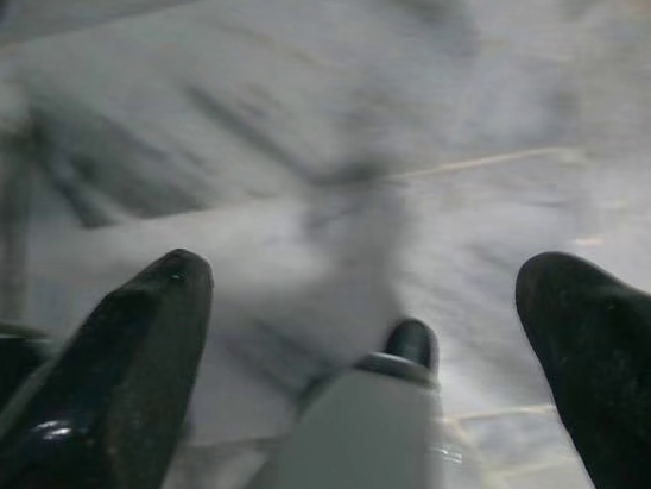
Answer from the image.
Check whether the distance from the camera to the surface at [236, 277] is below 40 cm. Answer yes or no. no
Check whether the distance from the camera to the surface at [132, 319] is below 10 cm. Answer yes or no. yes
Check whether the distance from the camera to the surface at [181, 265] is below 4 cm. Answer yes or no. no
